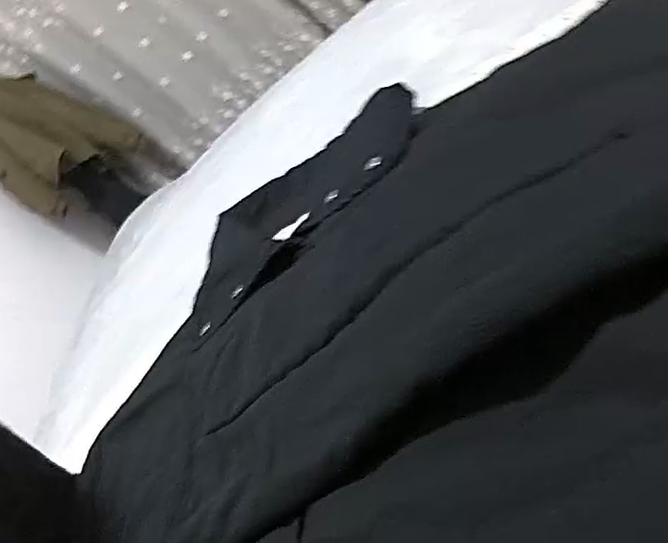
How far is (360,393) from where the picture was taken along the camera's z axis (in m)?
0.267

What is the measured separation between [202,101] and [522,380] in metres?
2.772

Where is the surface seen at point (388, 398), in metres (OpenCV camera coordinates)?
(0.023, 0.054, 0.247)

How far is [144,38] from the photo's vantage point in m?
2.539

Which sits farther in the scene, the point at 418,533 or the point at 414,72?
the point at 414,72

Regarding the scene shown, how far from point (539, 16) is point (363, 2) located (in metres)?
2.054

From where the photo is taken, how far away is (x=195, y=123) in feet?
9.246

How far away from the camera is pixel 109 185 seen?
9.178ft

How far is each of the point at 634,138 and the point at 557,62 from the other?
5.07 inches

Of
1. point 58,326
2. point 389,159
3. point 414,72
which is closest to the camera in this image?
point 389,159

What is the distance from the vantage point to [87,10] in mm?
2428

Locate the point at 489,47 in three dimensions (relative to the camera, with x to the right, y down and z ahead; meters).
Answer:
(0.145, -0.240, 0.574)

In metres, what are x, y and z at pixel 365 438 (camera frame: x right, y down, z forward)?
(0.014, 0.074, 0.257)

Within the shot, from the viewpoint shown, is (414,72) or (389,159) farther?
(414,72)

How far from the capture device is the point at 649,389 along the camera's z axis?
6.75 inches

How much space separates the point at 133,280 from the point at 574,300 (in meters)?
1.123

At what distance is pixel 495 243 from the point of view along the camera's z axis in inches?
9.68

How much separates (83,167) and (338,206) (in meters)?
2.584

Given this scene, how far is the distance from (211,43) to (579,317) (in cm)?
267.9

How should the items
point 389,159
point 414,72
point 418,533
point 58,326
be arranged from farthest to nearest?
point 58,326, point 414,72, point 389,159, point 418,533

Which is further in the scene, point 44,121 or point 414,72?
point 44,121

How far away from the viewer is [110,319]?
1.156 metres

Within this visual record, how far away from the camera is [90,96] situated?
271.9 cm
